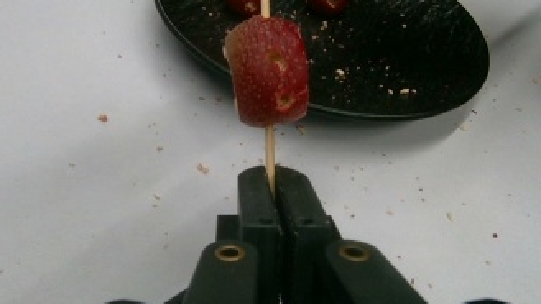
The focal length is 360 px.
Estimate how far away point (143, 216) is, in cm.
14.4
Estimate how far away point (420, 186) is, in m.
0.17
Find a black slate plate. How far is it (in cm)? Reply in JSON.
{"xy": [405, 46], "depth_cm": 22.7}
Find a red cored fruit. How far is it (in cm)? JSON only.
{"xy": [263, 45], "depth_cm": 8.0}
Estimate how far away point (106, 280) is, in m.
0.13
